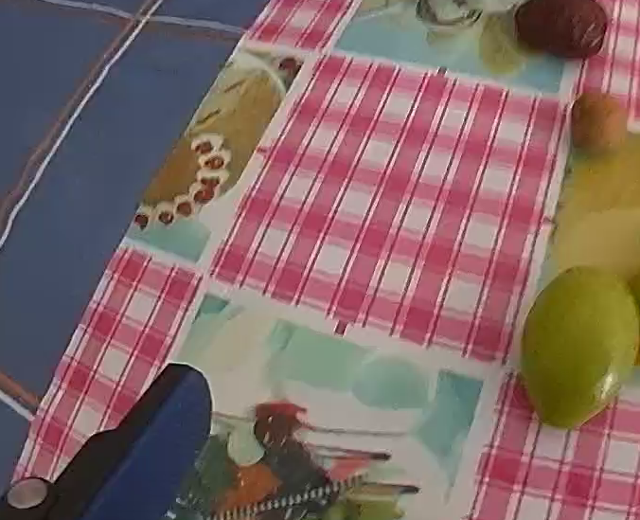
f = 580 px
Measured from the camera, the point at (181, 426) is 0.101 meters away.
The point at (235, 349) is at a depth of 0.220 meters.
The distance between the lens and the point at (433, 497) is 0.183 meters.
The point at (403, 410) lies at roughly 0.198 meters from the camera.
